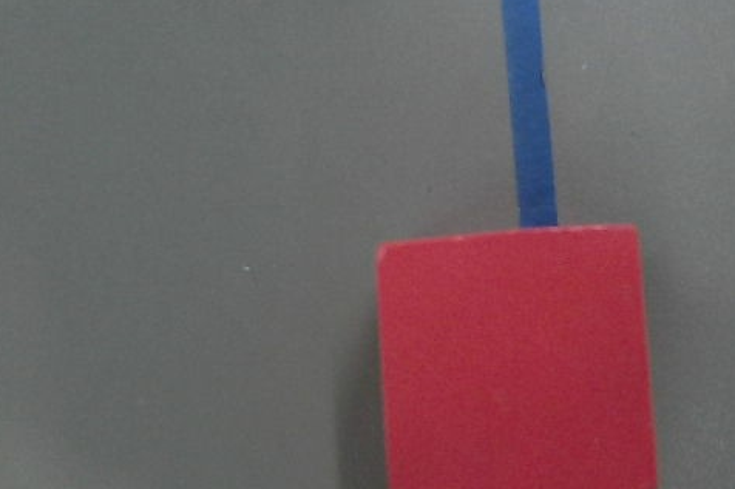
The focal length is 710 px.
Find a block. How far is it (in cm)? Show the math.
Location: (514, 332)
Edge pixels: (382, 377), (647, 356)
Size in pixels = √((647 - 382)² + (377 - 356)²) = 266 px
Actual size ≈ 5.0 cm
Depth = focal length × actual size / size in pixels = 710 × 5.0 / 266 = 13.3 cm
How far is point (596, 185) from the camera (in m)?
0.185
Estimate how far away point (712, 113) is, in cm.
18.7
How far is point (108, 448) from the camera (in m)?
0.182
